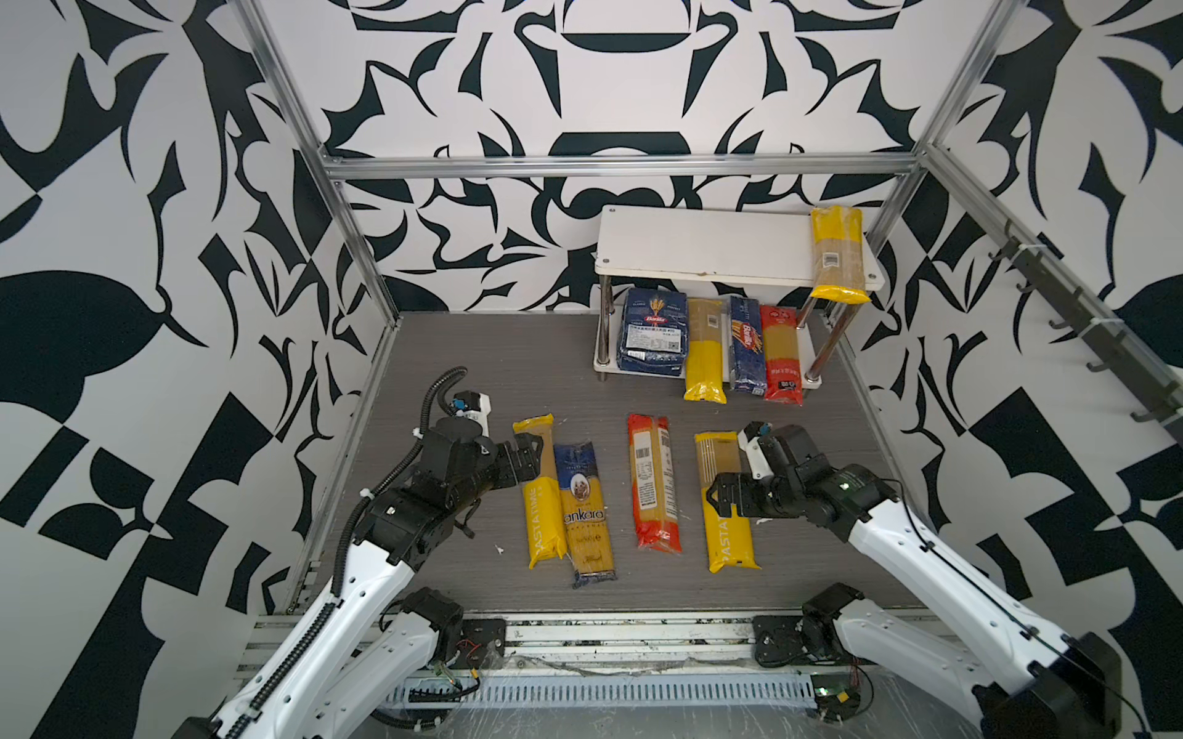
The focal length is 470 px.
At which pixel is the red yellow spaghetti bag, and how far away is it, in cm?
(783, 383), 96.2 cm
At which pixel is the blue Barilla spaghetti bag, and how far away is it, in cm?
(747, 368), 98.9 cm
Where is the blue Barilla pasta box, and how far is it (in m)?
(652, 340), 1.003 m
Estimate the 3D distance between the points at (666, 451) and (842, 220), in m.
0.55
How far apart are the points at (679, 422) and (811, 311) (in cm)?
40.2
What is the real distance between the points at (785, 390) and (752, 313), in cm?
22.6
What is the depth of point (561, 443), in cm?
98.5
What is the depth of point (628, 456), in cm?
96.0
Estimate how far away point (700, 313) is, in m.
1.11
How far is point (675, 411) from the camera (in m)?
1.04
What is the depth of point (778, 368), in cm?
99.1
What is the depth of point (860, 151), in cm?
94.5
